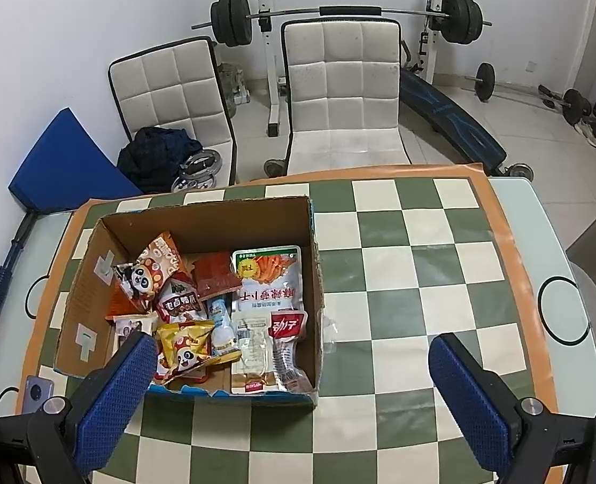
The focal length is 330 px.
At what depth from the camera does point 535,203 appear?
52.6 cm

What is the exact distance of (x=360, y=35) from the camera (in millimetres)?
890

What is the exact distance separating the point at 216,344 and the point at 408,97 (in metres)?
1.755

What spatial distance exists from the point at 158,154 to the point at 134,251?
2.019 feet

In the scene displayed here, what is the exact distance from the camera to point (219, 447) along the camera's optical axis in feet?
1.141

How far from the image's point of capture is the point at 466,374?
0.082 meters

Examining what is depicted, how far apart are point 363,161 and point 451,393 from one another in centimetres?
101.7

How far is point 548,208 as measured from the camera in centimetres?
140.1

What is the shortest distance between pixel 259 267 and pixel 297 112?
797 millimetres

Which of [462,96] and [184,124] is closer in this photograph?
[184,124]

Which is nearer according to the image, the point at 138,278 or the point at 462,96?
the point at 138,278

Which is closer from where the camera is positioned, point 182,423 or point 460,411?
point 460,411

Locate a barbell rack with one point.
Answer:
[336,15]

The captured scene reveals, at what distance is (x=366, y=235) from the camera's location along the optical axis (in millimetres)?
515

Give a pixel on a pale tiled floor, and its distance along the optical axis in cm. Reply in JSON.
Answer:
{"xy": [534, 134], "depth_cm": 177.5}

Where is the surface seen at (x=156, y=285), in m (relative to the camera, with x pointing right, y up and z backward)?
(-0.197, -0.061, -0.429)

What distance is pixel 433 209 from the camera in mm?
533

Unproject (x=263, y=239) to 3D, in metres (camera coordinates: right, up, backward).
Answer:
(-0.051, 0.004, -0.487)

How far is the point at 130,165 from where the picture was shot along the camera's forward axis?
39.43 inches
